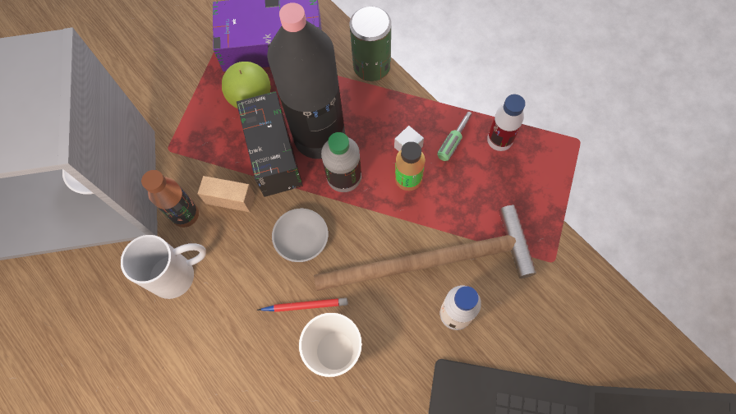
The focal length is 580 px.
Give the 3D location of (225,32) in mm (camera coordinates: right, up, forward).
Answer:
(-240, 294, 975)

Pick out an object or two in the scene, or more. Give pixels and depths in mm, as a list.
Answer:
- bottle (342, 163): 850 mm
- hammer (442, 256): 871 mm
- cup (330, 344): 851 mm

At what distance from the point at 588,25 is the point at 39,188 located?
176.2cm

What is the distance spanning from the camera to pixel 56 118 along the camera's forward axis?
2.236 ft

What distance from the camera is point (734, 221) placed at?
1.729m

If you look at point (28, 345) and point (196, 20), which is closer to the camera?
point (28, 345)

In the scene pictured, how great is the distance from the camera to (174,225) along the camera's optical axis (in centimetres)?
92.7

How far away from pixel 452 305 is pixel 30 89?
59.0 cm

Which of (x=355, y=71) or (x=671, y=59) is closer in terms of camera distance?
(x=355, y=71)

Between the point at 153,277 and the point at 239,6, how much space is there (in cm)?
47.7

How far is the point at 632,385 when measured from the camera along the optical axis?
82.4cm

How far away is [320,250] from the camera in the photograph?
0.884 metres

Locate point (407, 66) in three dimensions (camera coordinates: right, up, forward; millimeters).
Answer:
(134, 474, 1948)

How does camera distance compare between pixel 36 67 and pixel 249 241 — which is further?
pixel 249 241

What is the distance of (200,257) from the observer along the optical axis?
2.853ft

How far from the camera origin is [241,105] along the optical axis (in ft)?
3.003

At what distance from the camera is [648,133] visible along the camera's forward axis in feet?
6.029

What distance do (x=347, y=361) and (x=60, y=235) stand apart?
0.494 meters
